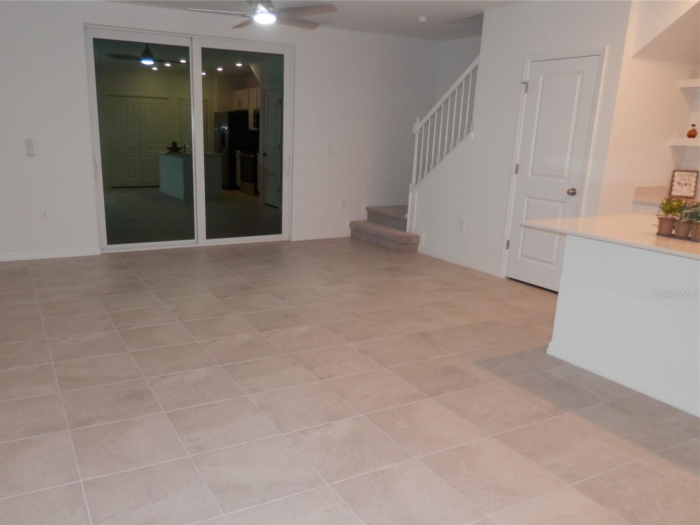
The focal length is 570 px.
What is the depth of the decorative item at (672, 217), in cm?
355.8
